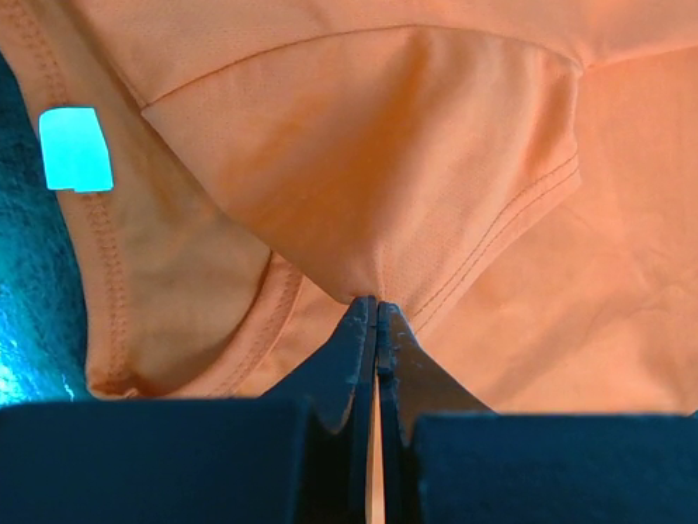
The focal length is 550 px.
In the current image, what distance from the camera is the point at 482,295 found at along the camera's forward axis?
0.268 meters

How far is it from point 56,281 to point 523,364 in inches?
8.70

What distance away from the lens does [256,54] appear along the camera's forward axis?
0.189m

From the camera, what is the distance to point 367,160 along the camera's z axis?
0.648 feet

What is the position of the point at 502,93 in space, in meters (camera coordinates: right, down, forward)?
(0.062, -0.068, 0.215)

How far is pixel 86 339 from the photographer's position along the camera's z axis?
199mm

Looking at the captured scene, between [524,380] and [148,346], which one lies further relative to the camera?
[524,380]

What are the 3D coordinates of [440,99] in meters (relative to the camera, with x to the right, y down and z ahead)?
(0.035, -0.062, 0.204)

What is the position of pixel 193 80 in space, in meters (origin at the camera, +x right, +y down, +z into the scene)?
(-0.051, -0.060, 0.182)

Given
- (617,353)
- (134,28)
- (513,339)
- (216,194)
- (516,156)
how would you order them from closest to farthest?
(134,28)
(216,194)
(516,156)
(513,339)
(617,353)

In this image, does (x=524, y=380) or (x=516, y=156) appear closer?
(x=516, y=156)

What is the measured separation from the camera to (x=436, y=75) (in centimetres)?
20.6

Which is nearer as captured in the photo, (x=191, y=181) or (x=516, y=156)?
(x=191, y=181)

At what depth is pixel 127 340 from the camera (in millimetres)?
200

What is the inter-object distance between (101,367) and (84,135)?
8.0cm

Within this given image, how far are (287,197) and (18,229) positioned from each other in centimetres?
8.7

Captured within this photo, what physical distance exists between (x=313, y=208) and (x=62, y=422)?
0.161 m

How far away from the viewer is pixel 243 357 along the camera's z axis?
0.698ft

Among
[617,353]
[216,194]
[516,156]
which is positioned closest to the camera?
[216,194]

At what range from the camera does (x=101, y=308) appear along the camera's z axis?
19.4 centimetres

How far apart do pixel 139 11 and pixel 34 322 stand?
108 millimetres

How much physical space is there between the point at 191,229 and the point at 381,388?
13.4 cm

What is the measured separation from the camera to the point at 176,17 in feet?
0.572
